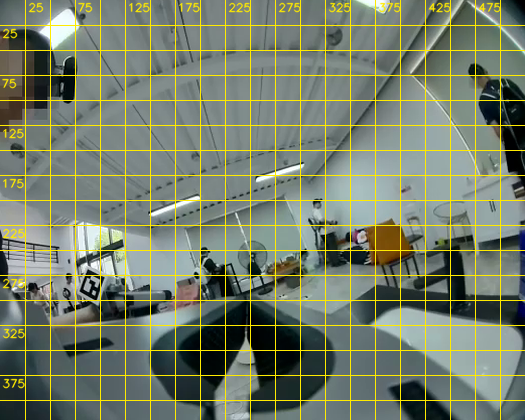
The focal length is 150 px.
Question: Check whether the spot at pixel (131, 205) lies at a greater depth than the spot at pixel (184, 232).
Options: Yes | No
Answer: No

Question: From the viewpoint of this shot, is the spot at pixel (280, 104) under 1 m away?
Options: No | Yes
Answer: No

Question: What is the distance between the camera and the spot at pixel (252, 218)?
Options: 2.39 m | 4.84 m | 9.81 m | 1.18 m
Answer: 4.84 m

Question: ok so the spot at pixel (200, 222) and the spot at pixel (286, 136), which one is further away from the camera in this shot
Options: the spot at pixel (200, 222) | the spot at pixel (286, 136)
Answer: the spot at pixel (200, 222)

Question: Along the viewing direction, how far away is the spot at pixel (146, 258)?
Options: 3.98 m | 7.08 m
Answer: 3.98 m

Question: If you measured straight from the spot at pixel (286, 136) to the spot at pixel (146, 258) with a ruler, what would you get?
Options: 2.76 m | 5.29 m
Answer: 5.29 m

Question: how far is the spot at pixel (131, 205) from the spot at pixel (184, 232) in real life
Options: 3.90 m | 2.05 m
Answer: 2.05 m

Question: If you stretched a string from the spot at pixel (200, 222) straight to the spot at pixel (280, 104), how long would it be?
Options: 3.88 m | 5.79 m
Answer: 3.88 m

